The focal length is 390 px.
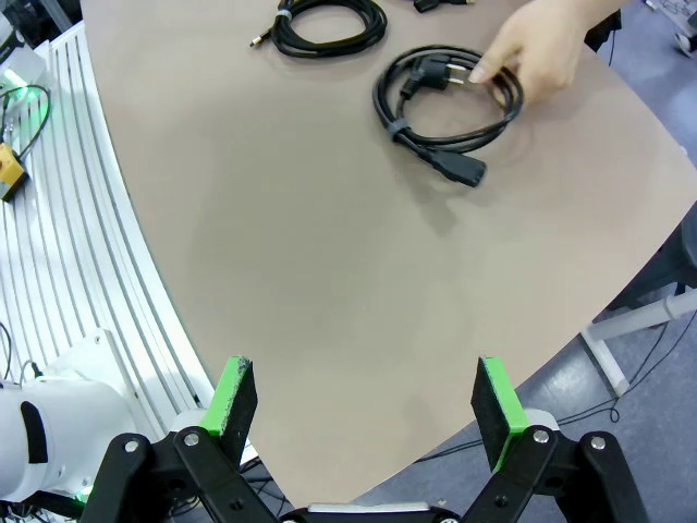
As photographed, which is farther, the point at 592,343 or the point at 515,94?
the point at 592,343

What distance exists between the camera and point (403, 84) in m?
0.364

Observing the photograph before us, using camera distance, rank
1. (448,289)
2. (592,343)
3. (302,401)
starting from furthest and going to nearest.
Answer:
(592,343), (448,289), (302,401)

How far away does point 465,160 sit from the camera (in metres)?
0.326

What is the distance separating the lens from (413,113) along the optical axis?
1.216 feet

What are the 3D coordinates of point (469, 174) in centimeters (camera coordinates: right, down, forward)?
(10.3, -8.1, 32.3)

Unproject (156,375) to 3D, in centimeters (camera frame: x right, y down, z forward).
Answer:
(-24.5, 13.4, 44.1)

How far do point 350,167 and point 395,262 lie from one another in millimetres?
99

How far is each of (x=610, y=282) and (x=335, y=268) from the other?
260mm

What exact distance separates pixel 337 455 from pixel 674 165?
0.503 meters

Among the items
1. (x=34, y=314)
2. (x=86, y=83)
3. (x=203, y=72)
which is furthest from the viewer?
(x=86, y=83)

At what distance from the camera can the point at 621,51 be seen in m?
1.621

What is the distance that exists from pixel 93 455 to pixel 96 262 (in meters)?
0.283

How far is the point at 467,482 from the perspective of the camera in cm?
106.6

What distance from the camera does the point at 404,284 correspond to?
32.0 centimetres

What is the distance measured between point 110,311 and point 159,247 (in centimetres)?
21.7

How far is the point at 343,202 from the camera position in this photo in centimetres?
34.3

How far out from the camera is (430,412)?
0.952 ft

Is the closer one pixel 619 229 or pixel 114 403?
pixel 619 229

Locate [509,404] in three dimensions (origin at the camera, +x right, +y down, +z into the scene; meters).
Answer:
(0.046, 0.040, 0.104)

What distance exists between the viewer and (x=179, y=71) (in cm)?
40.0

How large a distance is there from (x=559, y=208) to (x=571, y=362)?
1028mm

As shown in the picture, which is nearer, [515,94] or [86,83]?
[515,94]
